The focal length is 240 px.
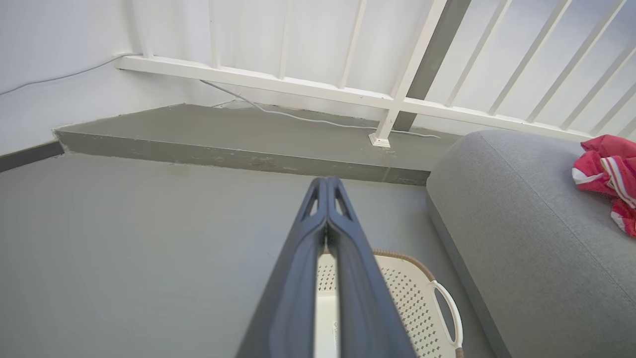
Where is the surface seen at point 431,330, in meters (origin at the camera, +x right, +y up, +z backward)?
(0.212, -0.296, -0.438)

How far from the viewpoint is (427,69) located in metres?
0.943

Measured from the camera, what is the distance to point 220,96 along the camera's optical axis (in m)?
0.914

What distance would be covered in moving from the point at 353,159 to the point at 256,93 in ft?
1.609

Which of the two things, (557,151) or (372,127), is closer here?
(557,151)

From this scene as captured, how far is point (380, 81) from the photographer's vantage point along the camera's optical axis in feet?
3.379

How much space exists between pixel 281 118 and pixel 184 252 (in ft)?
1.869

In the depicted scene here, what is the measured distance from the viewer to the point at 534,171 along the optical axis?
0.472 metres

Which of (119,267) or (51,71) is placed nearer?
(119,267)

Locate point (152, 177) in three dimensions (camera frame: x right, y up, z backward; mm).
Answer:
(-474, -18, -688)

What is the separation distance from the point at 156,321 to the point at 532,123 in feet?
4.380

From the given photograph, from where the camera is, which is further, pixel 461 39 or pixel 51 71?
pixel 461 39

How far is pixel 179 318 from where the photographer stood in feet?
1.489

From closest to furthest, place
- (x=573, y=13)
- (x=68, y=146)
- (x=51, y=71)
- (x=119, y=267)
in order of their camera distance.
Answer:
(x=119, y=267) < (x=51, y=71) < (x=68, y=146) < (x=573, y=13)

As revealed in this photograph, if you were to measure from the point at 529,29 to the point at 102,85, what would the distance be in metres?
1.479

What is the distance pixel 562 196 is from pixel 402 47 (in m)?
0.753

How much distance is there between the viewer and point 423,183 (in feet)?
2.924

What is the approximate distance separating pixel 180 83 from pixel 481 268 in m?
1.024

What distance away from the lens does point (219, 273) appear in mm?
532

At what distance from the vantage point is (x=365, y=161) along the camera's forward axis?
32.55 inches

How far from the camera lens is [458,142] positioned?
63.8 centimetres

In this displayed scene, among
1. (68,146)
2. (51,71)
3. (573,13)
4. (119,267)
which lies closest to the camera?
(119,267)

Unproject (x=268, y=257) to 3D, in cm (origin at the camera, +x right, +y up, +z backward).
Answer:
(-11.6, -20.9, -58.4)
